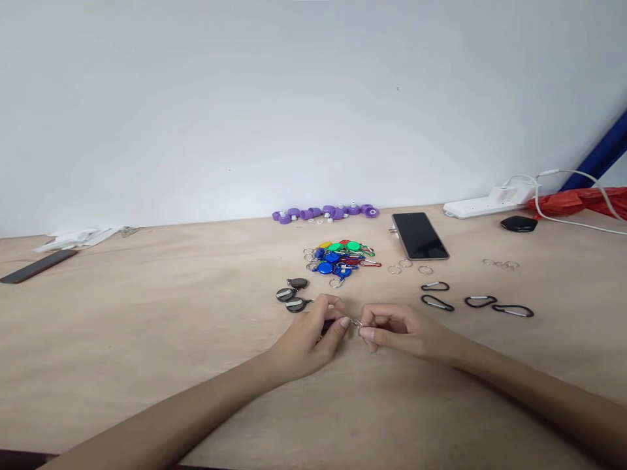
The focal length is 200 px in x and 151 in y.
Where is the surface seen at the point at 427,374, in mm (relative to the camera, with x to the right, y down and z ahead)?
(132, 214, 238)

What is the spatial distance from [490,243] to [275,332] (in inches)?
18.91

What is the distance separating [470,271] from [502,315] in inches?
4.00

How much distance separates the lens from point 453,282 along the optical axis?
356 mm

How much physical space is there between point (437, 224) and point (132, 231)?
0.989 m

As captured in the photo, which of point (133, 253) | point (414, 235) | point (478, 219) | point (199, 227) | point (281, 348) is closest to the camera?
point (281, 348)

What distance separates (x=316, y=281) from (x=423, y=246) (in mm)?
240

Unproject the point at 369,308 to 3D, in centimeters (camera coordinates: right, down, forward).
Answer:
(7.0, 12.2, 25.5)

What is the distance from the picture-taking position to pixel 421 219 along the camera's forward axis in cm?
47.5

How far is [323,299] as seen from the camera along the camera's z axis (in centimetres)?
25.6

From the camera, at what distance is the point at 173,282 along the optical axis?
44.5cm

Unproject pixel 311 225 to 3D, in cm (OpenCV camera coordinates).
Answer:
(-0.8, -3.9, 59.7)

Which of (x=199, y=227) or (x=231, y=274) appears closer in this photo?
(x=231, y=274)

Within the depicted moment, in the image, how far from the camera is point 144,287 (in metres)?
0.444

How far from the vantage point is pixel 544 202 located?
45.5 cm

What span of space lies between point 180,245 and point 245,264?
10.15 inches

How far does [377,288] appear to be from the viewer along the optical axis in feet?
1.190

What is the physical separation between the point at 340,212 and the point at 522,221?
41.9 centimetres

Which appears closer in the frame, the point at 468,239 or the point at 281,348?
the point at 281,348

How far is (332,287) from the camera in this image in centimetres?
37.9

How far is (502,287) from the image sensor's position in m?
0.340

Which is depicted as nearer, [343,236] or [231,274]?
[231,274]

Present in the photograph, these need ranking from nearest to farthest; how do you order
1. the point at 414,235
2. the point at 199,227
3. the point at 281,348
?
the point at 281,348 → the point at 414,235 → the point at 199,227
